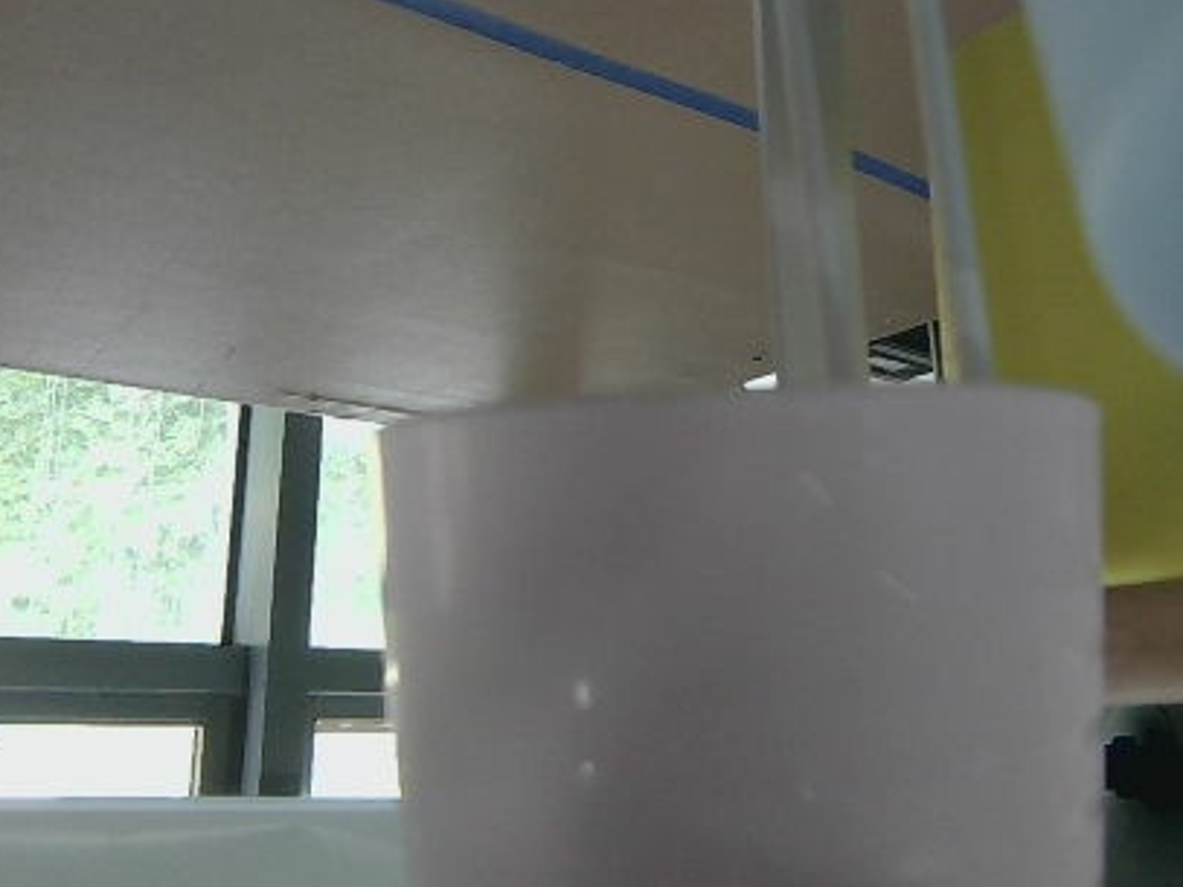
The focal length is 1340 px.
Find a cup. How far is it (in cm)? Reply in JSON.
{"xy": [751, 655], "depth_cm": 9.0}
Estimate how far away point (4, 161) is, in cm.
41.8
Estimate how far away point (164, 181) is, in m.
0.434
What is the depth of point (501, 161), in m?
0.425
